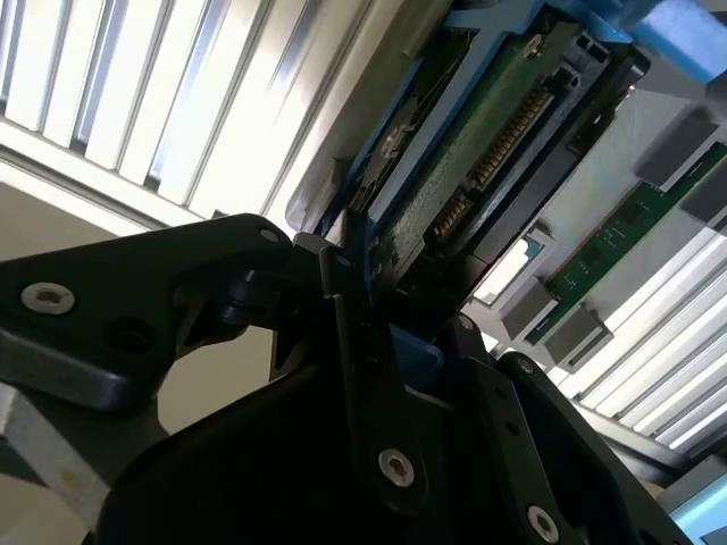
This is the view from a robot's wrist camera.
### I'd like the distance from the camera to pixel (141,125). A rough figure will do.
It's roughly 0.23 m from the lens.

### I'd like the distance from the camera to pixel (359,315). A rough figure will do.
It's roughly 0.10 m from the lens.

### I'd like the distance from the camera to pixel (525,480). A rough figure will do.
It's roughly 0.07 m from the lens.

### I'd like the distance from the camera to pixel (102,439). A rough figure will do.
It's roughly 0.06 m from the lens.

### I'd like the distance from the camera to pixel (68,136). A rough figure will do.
It's roughly 0.24 m from the lens.

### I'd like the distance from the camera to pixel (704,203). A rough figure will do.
It's roughly 0.23 m from the lens.

